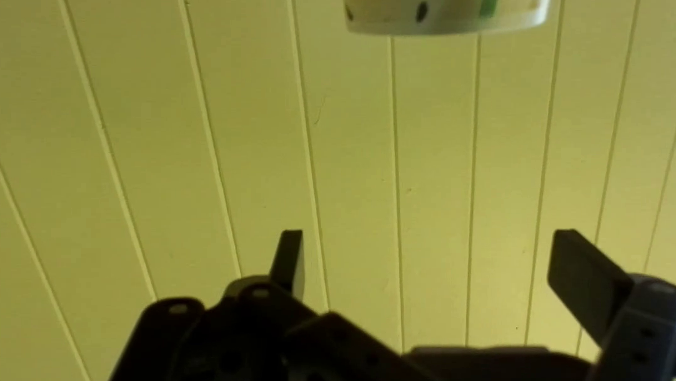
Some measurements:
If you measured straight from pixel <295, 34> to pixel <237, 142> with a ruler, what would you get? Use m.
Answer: 0.103 m.
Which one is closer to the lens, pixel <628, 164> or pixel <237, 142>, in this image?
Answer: Pixel <237, 142>.
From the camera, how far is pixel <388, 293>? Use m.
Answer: 0.483 m.
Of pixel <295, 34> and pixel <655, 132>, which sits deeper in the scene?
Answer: Pixel <655, 132>.
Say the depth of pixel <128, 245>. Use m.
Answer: 0.414 m.
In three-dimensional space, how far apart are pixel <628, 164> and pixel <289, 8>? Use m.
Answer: 0.369 m.
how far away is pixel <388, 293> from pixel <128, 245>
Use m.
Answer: 0.257 m.
